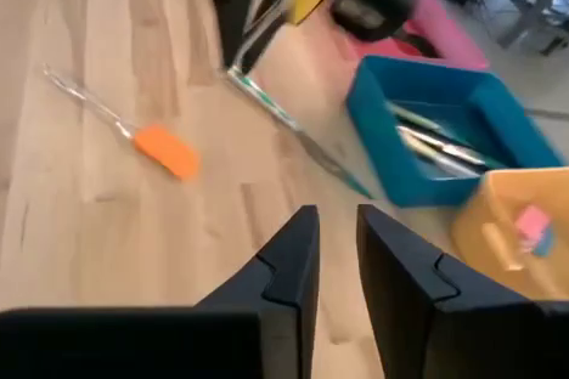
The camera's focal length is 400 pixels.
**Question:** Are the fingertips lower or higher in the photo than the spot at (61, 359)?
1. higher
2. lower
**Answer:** 1

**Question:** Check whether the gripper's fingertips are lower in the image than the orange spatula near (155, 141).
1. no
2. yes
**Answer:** 2

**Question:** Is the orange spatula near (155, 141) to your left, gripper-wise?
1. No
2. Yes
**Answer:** 2

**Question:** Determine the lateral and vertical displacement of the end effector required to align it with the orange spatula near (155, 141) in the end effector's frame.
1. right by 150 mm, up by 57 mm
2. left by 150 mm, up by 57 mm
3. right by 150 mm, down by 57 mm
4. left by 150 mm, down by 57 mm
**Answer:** 4

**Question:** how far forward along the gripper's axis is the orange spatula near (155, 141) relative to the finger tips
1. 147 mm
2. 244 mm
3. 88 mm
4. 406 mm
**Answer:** 2

